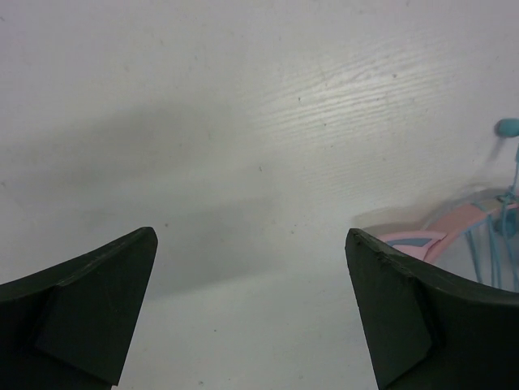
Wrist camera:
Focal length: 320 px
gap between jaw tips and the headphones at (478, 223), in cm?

22.7 cm

